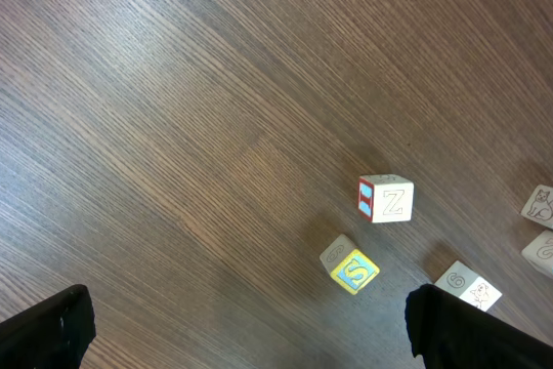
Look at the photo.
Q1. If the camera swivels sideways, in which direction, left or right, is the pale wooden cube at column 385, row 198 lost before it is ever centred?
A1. left

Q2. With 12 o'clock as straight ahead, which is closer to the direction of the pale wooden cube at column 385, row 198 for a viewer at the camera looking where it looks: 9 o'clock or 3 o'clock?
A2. 3 o'clock

